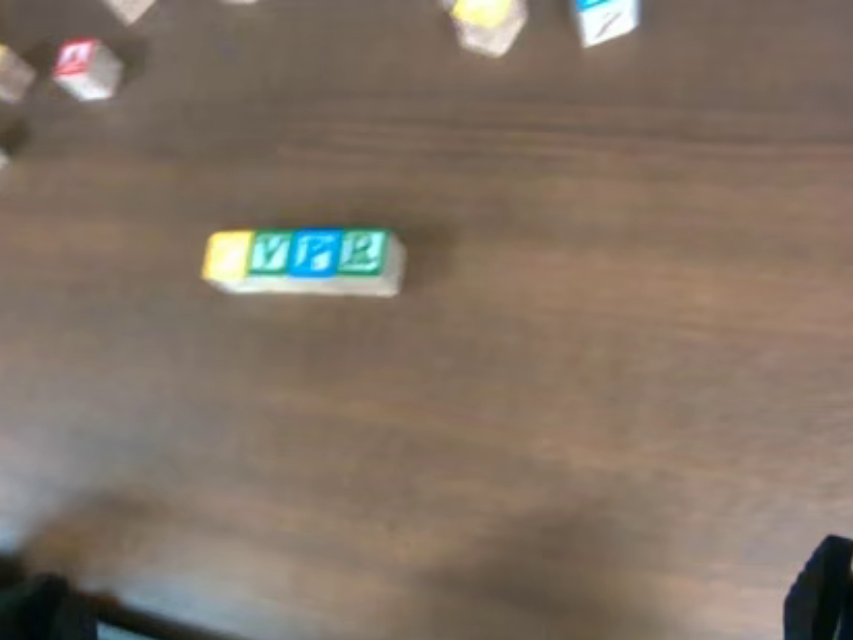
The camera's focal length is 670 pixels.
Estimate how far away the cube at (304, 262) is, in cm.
43.4
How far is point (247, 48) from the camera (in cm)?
49.8
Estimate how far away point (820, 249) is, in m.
0.344
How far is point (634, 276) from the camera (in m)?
0.371
